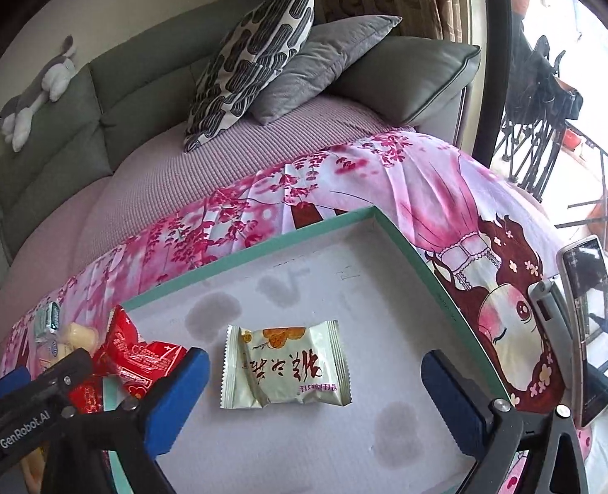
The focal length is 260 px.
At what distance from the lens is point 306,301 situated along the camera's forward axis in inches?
8.27

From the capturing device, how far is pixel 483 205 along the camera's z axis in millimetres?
248

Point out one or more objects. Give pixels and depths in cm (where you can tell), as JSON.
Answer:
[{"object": "crumpled red packet", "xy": [138, 356], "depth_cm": 15.6}, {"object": "pale gold packet", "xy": [285, 364], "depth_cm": 15.5}, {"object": "plush toy", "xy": [35, 95]}, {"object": "stand", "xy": [556, 321]}]

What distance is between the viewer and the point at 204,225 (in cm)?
30.5

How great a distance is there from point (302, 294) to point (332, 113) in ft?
1.327

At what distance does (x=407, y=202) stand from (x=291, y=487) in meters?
0.291

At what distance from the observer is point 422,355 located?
0.159 meters

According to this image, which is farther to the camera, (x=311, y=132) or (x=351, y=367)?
(x=311, y=132)

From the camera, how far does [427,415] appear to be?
0.129 m

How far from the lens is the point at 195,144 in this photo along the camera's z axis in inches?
17.67

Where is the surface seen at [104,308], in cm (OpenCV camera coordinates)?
(-26.2, 7.1, 25.1)

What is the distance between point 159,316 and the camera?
0.737ft

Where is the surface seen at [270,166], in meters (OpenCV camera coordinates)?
(-0.052, -0.126, 0.383)

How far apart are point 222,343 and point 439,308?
0.583 ft

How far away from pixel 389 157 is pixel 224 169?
0.260 meters

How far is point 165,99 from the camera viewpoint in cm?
67.4

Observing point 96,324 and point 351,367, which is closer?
point 351,367

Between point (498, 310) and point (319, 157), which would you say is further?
point (319, 157)
